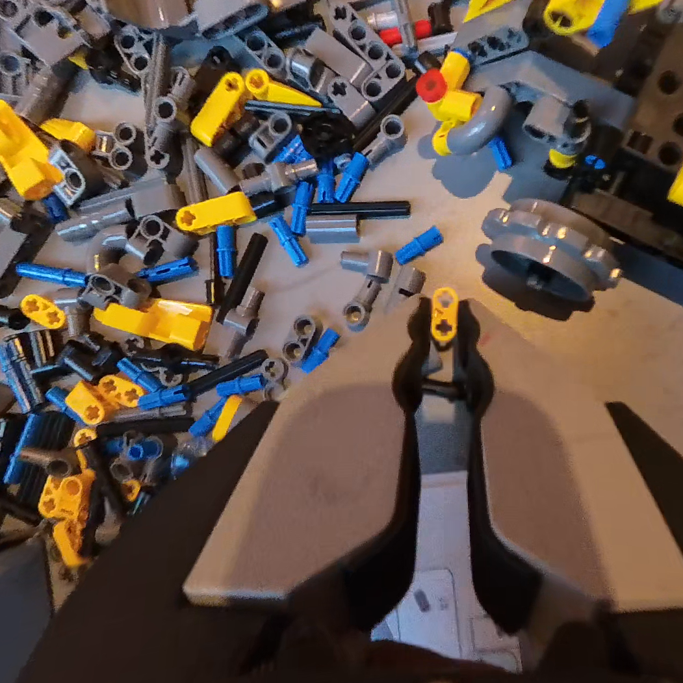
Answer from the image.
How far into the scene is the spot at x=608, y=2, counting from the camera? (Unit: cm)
~9.0 centimetres
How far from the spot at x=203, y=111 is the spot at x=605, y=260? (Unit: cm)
~13.1 centimetres
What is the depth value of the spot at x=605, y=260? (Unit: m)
~0.117 metres
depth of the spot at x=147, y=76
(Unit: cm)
~18.2 centimetres
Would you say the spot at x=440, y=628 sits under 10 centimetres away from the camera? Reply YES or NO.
NO
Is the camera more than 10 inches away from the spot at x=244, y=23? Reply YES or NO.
NO
